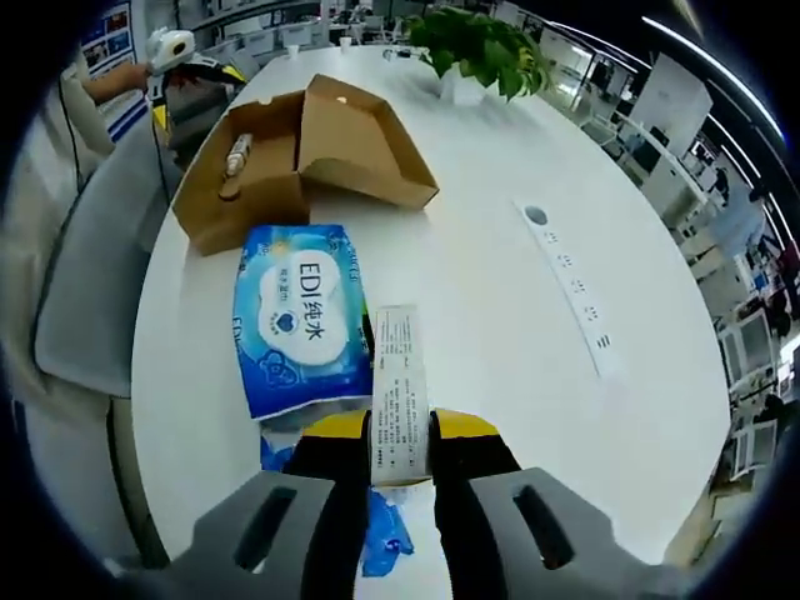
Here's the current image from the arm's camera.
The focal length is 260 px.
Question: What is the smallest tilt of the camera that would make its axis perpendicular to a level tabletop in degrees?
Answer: 27 deg

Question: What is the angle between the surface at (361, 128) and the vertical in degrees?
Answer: 59 deg

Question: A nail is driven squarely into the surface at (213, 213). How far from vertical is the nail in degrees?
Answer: 89 deg

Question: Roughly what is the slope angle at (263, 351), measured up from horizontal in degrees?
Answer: 9 deg

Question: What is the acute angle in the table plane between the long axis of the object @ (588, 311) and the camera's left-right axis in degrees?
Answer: 76 deg

